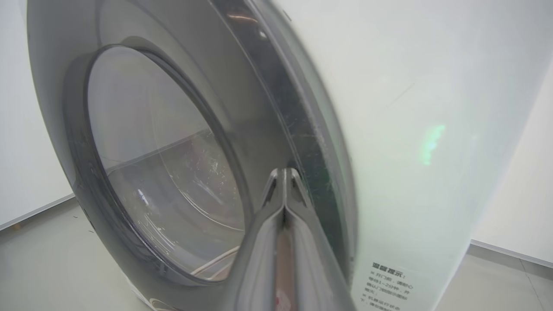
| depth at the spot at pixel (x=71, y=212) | 34.3 in |
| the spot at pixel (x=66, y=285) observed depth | 22.4 in |
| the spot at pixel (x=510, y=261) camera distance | 24.2 in |
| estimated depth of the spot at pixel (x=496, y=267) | 23.8 in |
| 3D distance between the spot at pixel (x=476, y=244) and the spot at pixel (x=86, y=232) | 54.3 in |
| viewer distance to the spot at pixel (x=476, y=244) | 26.5 in |
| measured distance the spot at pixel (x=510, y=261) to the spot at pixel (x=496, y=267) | 2.5 in |
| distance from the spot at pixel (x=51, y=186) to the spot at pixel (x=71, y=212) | 6.3 in |
